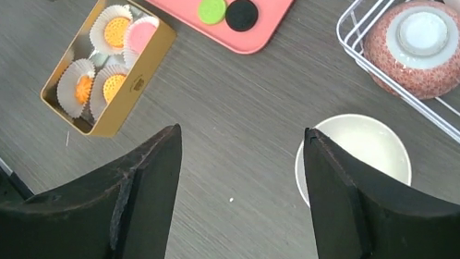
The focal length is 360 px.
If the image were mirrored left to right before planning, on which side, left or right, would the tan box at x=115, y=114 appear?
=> right
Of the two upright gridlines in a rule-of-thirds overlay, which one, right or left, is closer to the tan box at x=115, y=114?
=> left
